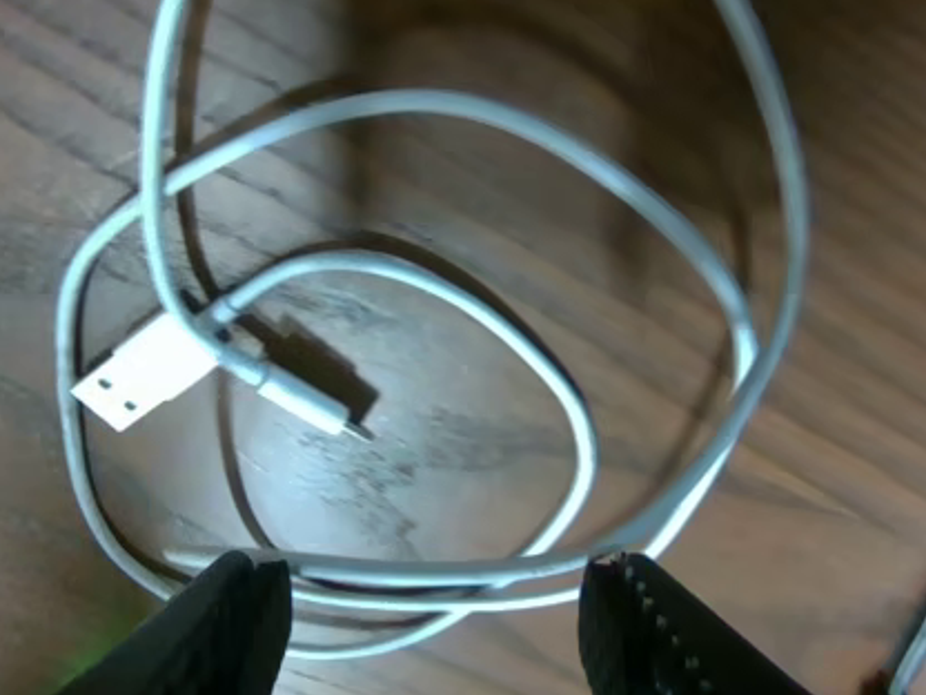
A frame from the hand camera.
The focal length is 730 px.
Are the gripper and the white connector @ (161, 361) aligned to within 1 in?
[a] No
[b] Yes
[a] No
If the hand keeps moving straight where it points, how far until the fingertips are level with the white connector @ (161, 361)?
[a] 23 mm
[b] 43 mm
[b] 43 mm
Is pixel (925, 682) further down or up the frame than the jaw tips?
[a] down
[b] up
[a] down
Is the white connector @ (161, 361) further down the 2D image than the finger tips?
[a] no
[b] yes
[a] no
